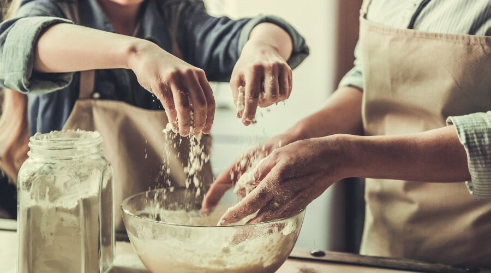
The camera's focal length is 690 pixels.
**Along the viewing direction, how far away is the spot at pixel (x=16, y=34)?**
about 101.1 cm

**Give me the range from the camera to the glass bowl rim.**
about 87.2 cm

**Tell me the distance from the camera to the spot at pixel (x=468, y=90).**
about 113.8 cm

